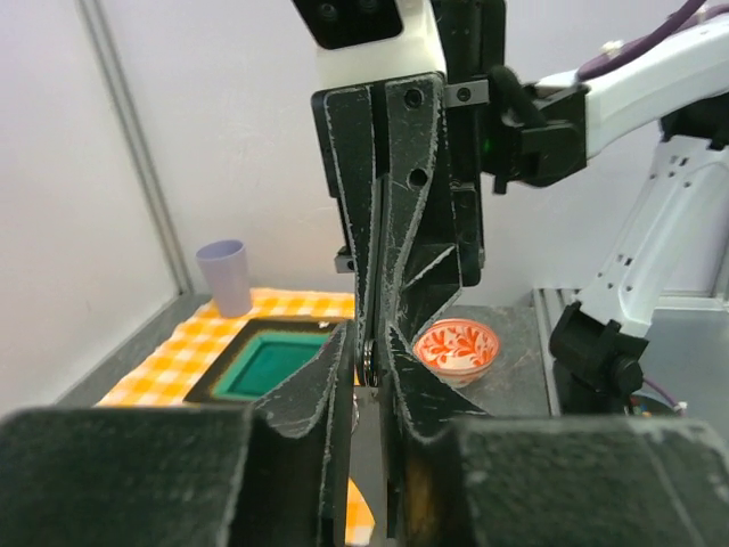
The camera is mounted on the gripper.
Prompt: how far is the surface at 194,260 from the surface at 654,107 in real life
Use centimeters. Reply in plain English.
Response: In the real scene, the surface at 654,107 and the surface at 194,260 are separated by 85.8 centimeters, point to point.

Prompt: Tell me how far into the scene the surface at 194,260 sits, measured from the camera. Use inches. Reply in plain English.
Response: The surface at 194,260 has a depth from the camera of 37.4 inches.

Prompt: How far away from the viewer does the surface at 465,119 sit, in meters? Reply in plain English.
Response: The surface at 465,119 is at a depth of 0.204 meters.

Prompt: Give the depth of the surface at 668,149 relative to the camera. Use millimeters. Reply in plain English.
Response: The z-distance from the camera to the surface at 668,149 is 422 millimeters.

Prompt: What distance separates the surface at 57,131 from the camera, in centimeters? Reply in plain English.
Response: Measured from the camera, the surface at 57,131 is 69.3 centimeters away.

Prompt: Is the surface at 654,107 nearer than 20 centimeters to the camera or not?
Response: no

